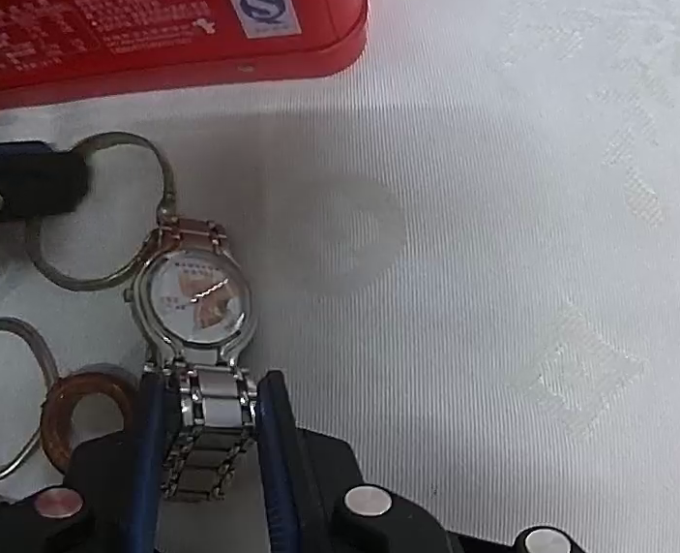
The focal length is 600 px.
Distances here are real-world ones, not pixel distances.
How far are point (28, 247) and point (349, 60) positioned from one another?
0.358 feet

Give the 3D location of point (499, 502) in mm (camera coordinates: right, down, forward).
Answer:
(37, 49, 121)

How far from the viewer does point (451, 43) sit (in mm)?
159

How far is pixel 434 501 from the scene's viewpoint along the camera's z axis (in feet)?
0.406

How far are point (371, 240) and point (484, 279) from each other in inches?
1.14

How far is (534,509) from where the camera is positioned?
0.119 metres

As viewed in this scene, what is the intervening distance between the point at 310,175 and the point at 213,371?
0.061 m

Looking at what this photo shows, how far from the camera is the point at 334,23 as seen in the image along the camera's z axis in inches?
5.62

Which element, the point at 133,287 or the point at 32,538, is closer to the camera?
the point at 32,538

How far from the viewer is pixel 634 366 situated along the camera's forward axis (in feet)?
0.412

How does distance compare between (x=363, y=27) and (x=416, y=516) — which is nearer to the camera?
(x=416, y=516)

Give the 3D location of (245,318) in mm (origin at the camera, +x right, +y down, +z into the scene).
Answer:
(-22, 10, 137)

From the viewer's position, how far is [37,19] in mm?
134

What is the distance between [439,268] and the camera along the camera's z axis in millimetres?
140

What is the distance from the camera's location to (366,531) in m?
0.077

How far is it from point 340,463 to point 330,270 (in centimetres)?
5.8

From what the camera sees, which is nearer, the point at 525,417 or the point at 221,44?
the point at 525,417

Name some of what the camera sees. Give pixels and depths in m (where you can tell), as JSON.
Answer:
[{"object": "brown ring", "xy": [89, 414]}, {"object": "silver watch", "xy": [196, 299], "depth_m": 0.136}]
